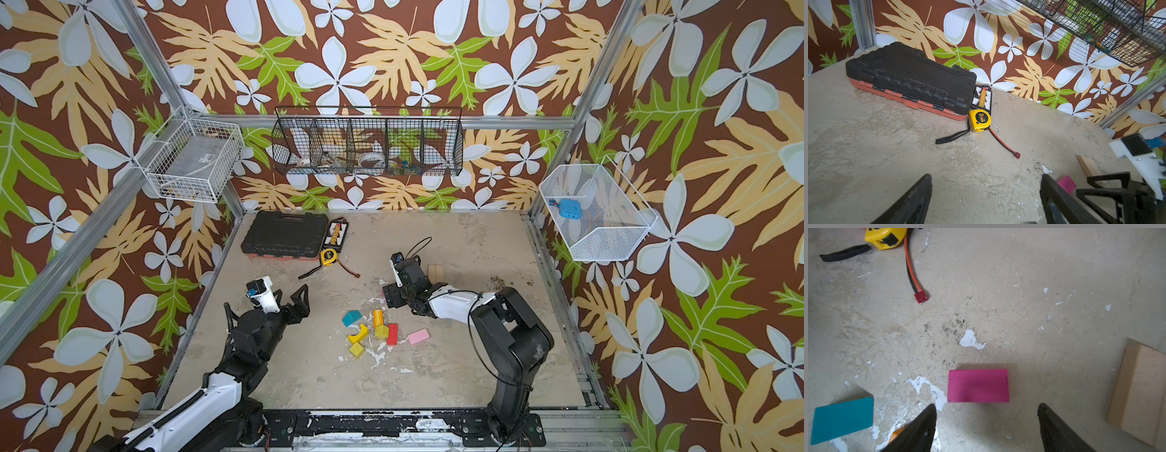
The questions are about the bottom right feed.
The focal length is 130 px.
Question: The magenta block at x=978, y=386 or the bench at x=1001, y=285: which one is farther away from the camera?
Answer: The bench.

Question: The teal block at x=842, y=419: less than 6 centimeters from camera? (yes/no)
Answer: No.

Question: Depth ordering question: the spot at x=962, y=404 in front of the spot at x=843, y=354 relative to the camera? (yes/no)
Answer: Yes.

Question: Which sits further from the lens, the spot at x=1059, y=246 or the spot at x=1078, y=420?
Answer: The spot at x=1059, y=246.

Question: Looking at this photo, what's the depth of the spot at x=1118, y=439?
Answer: About 11.4 centimeters.

